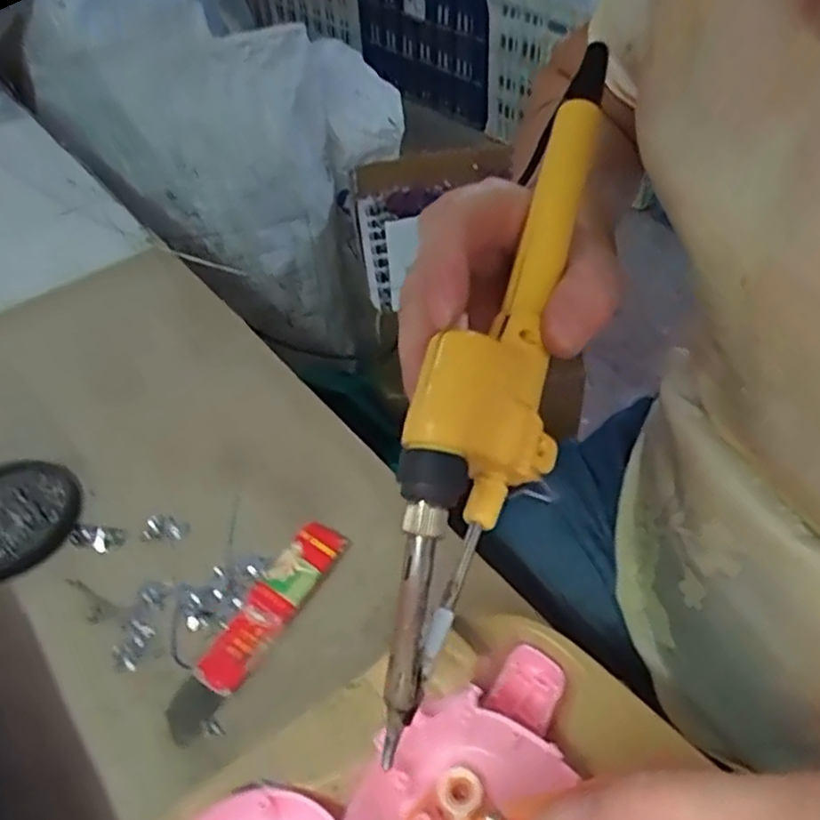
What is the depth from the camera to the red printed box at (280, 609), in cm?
30.7
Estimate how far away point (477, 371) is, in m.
0.192
